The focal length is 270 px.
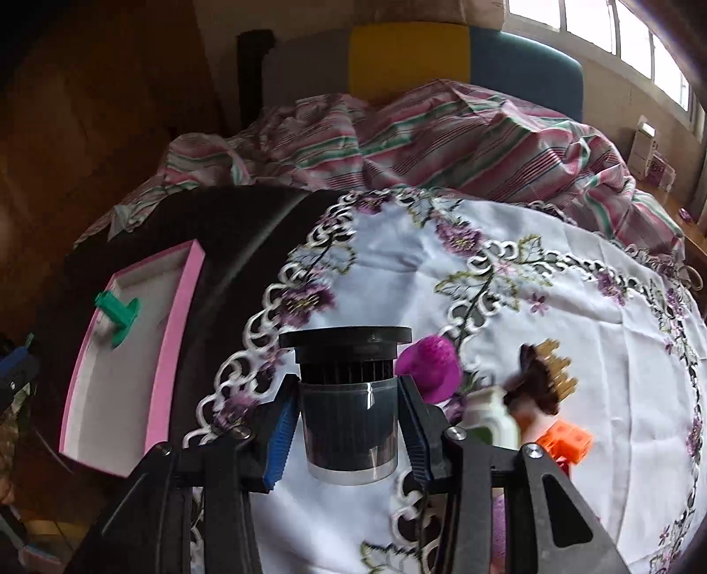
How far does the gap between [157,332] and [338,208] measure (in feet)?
0.96

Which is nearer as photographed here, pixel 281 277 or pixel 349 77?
pixel 281 277

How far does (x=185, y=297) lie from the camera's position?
27.6 centimetres

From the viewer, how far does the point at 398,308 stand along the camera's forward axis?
258 mm

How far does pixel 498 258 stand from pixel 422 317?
133 mm

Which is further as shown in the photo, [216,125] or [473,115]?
[216,125]

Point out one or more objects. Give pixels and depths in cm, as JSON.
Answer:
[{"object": "dark cylinder", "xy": [347, 398], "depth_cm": 8.8}, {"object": "embroidered cloth", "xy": [553, 309], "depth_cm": 23.5}]

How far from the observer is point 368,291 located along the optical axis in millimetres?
274

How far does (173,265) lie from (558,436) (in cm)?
48.6

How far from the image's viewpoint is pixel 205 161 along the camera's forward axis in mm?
574

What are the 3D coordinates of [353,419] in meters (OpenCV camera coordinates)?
(0.002, 0.038, 0.088)

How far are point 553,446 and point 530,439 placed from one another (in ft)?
0.09

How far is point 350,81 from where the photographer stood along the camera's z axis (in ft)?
2.12

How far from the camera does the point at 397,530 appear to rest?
14.4cm

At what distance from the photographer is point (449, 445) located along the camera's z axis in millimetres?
70

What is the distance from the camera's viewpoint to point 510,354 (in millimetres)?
217

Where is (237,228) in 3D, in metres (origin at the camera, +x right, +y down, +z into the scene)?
(-0.171, -0.124, 0.384)
